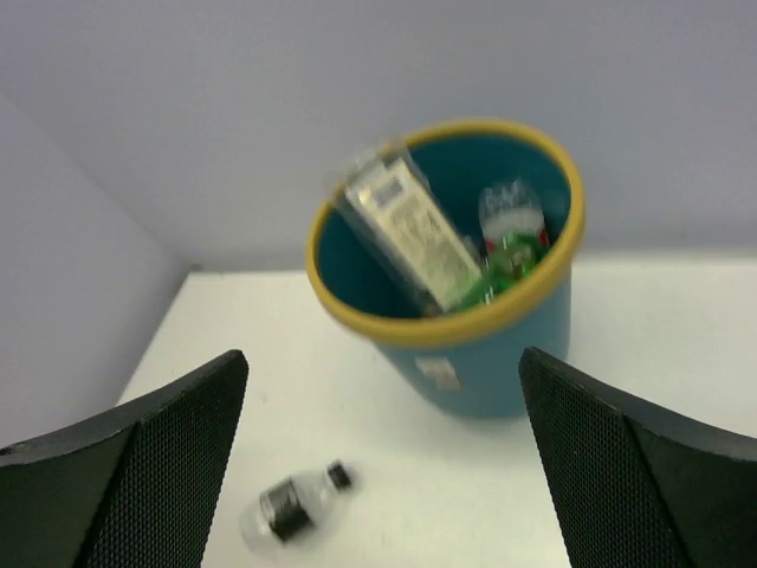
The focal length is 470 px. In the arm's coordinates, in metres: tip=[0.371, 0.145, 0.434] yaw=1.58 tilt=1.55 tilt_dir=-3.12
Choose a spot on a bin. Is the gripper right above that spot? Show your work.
Bin: at (503, 361)
Going straight down, the gripper lands at: (541, 556)
Offset right in the image ≈ 0.014 m, ignoring height (the point only appears left of the landing spot because of the viewpoint)
Offset up in the image ≈ 0.119 m
Image right, in the arm's axes = (cos(yaw), sin(yaw)) = (cos(1.58), sin(1.58)) = (-0.009, 1.000)
Image up, in the arm's axes = (-sin(yaw), cos(yaw)) = (-1.000, -0.009)
Move = offset right × image right + offset up × image up = 0.014 × (-0.009, 1.000) + 0.119 × (-1.000, -0.009) = (-0.119, 0.013) m
Target = tip + move = (0.371, 0.145) + (-0.119, 0.013) = (0.252, 0.158) m
Distance to move = √((-0.119)² + 0.013²) = 0.120 m
Lined up (within 0.02 m)? 0.120 ≥ 0.02, so no
